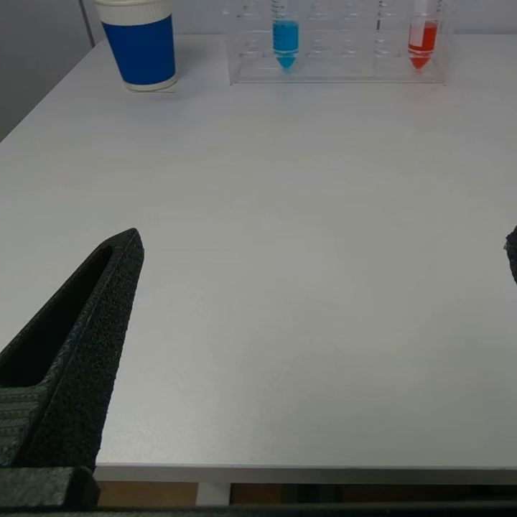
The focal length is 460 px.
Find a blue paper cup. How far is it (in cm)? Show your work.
Pixel: (141, 63)
Opposite edges: (111, 46), (173, 41)
Size in pixels = √((173 - 111)² + (46 - 41)²) = 62 px
Real size ≈ 6.4 cm
Distance from the camera = focal length × real size / size in pixels = 460 × 6.4 / 62 = 47.5 cm
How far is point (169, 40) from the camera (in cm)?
49.7
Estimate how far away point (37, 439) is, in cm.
6.8
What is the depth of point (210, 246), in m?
0.320
